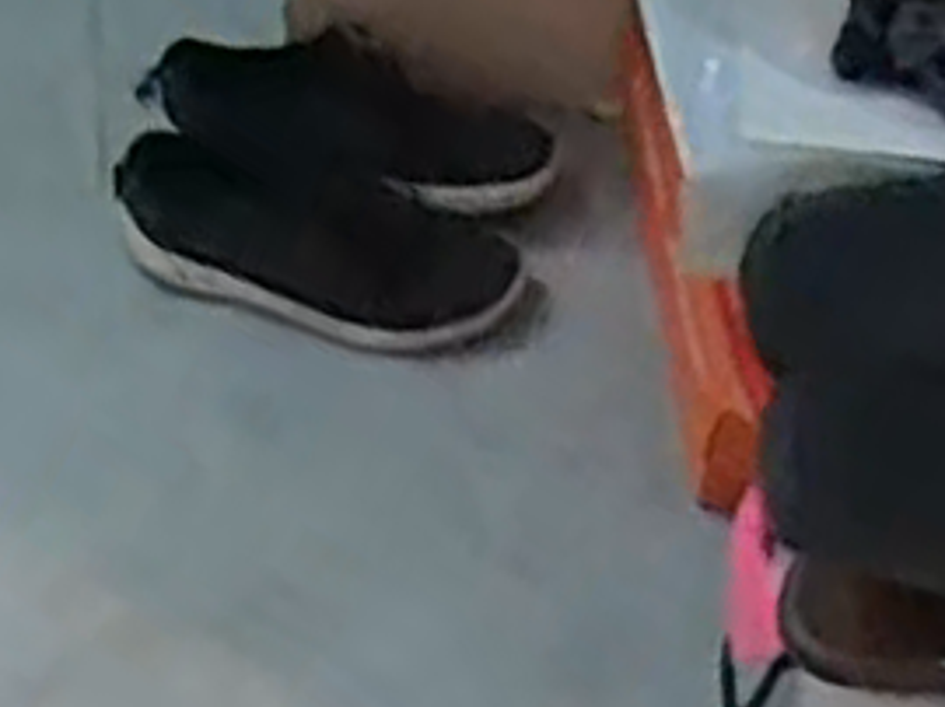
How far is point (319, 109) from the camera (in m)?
1.302
